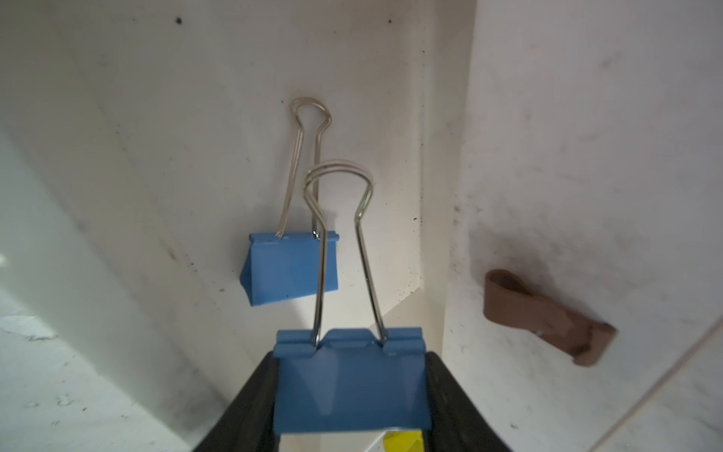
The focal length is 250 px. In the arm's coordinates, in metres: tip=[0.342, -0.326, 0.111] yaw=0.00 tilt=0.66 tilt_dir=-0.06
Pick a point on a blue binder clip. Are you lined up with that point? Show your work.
Blue binder clip: pixel (350, 386)
Spot straight below the gripper: (356, 365)
Error right in the image ~ -0.009 m
Error up in the image ~ 0.007 m, after correcting for the viewing angle (in raw pixels, the point is below the landing spot)
Image right, in the arm's axes = (cos(yaw), sin(yaw)) = (cos(0.00), sin(0.00)) = (1.000, 0.000)
Image up, in the arm's axes = (-sin(yaw), cos(yaw)) = (0.000, 1.000)
Move = error right * image right + error up * image up = -0.009 * (1.000, 0.000) + 0.007 * (0.000, 1.000) = (-0.009, 0.007) m
Target = tip + move = (0.342, -0.326) + (-0.009, 0.007) = (0.333, -0.319) m
Length of the move = sqrt((-0.009)**2 + 0.007**2) = 0.011 m
Lined up (within 0.02 m)? 0.011 < 0.02, so yes
